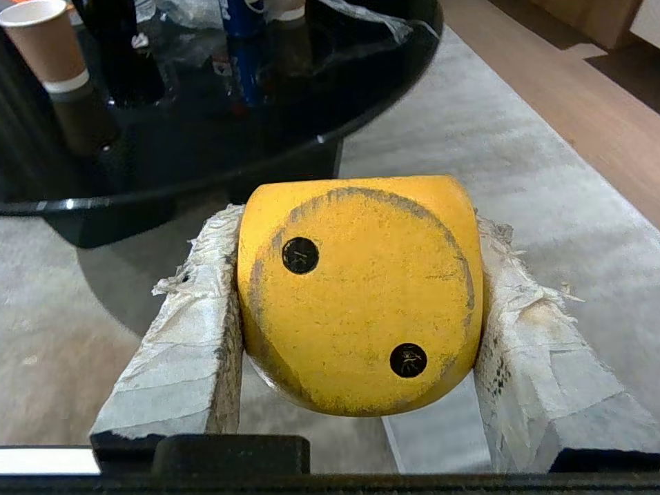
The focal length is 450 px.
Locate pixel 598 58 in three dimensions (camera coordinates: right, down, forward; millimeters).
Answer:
(864, -611, 1451)

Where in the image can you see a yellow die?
(360,297)

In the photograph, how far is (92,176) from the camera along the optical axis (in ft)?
1.481

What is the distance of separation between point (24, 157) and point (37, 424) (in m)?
0.478

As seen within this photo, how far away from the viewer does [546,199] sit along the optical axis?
1.028 metres

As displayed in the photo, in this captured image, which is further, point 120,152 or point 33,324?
point 33,324

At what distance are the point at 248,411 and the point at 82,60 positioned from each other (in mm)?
571

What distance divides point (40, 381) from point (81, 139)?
0.499 meters

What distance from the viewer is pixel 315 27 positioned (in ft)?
2.203

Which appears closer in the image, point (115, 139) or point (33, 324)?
point (115, 139)

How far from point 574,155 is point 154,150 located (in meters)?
1.046

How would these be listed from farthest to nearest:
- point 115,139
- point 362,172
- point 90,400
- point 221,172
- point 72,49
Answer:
1. point 362,172
2. point 90,400
3. point 72,49
4. point 115,139
5. point 221,172

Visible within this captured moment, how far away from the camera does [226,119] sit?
51.7cm

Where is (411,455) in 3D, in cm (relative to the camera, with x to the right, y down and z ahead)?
(12.1, 31.2, 66.5)

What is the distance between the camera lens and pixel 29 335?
81.9cm

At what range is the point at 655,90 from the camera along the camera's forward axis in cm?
132.5

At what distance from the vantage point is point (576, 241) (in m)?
0.943

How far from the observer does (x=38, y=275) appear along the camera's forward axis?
918 millimetres
